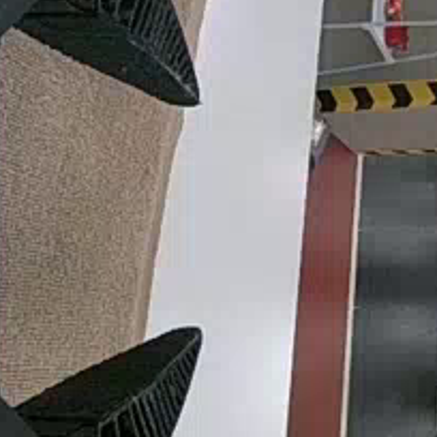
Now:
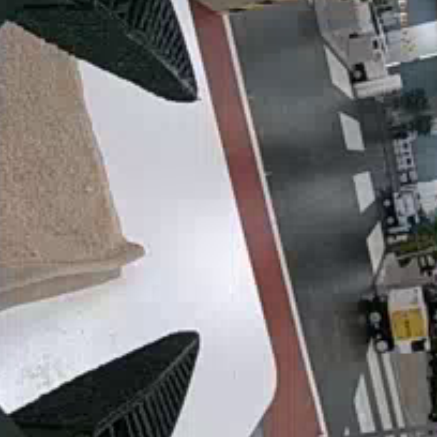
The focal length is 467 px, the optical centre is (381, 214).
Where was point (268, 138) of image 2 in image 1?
[368, 269]
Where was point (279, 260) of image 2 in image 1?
[341, 398]
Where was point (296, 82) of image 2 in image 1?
[409, 218]
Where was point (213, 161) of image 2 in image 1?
[272, 422]
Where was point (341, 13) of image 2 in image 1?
out of view
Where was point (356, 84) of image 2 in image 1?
out of view
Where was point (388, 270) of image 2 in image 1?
out of view
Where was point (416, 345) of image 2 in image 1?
out of view
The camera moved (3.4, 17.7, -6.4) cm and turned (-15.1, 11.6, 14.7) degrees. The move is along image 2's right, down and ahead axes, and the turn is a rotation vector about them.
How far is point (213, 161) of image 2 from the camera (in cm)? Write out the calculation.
Same point in image 1: (272, 422)
Lens distortion: small
Without the rotation = (272, 422) rotated by (15.1, -11.6, -14.7) degrees = (222, 327)
Parallax in y = 327 - 161 = 166 px
Pixels from centre = 327 - 214 = 113 px
Depth = (focal length * move down - pixels from centre * move ahead) / parallax = (467 * 17.7 - 113 * (-6.4)) / 166 = (8265.9 - (-723.2)) / 166 = 8989.1 / 166 = 54.2 cm
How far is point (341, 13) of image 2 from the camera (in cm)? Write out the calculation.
Same point in image 1: out of view, so can't triangulate
Depth by eye ~ 674.0 cm
